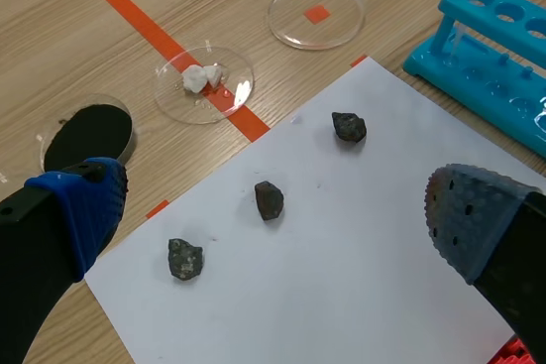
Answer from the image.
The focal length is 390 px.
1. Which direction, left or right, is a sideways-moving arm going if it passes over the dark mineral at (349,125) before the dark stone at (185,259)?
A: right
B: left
B
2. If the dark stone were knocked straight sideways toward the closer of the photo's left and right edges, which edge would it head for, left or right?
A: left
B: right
A
